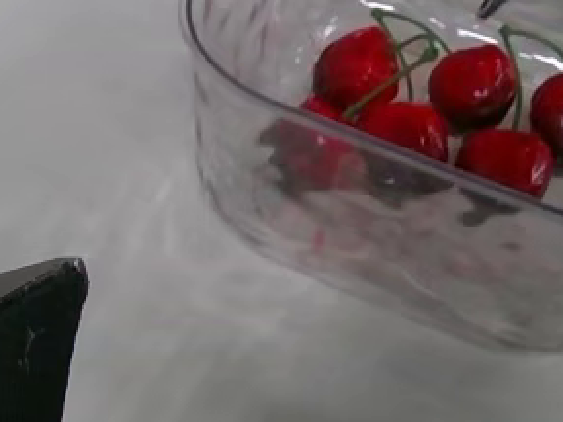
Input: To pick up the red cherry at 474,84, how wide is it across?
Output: 2.9 cm.
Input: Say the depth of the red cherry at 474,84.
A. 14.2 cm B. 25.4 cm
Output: B. 25.4 cm
